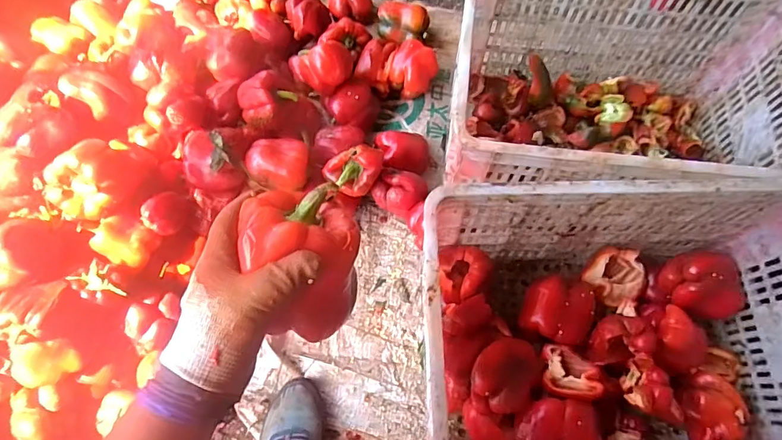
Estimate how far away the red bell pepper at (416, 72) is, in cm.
93.1
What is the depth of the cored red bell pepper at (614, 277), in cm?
73.9
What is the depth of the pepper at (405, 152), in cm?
85.7
